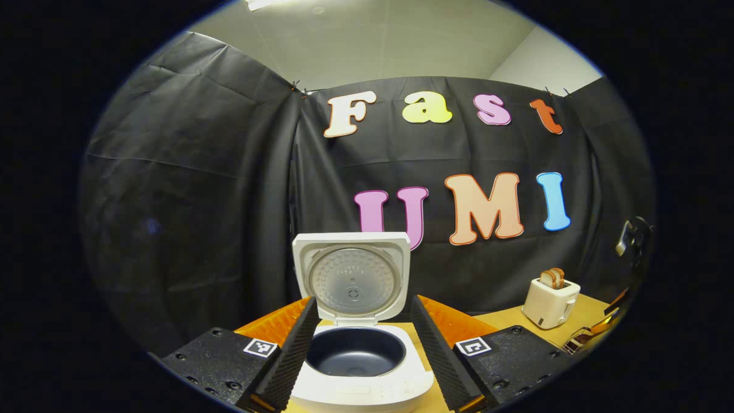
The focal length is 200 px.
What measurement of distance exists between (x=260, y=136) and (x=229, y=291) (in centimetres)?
66.3

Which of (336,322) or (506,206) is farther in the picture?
(506,206)

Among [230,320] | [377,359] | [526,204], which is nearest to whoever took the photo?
[377,359]

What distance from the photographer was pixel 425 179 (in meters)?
0.723

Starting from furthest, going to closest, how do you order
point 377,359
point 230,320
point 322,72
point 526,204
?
point 322,72 > point 526,204 > point 230,320 > point 377,359

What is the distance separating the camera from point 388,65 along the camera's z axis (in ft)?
4.179

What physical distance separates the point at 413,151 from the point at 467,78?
61.4 centimetres

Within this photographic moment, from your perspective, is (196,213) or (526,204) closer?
(196,213)

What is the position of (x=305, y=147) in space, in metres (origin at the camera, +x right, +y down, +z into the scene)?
(-0.286, -0.313, 0.845)

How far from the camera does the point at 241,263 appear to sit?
537 mm

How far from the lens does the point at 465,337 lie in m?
0.073

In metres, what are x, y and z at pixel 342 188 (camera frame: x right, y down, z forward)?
(-0.103, -0.089, 0.828)

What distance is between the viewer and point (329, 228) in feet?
2.642

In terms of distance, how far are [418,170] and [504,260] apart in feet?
1.778

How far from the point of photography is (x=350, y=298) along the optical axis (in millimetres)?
382

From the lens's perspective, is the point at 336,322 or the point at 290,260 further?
the point at 290,260

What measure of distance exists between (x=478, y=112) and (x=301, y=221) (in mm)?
960

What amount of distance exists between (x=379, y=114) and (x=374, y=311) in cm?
88.5

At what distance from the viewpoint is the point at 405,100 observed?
79.7 cm

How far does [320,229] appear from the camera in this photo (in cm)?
79.6

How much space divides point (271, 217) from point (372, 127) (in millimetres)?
620

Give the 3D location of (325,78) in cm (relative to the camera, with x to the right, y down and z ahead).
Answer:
(-29.9, -106.2, 111.1)

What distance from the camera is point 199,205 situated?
40.1 cm
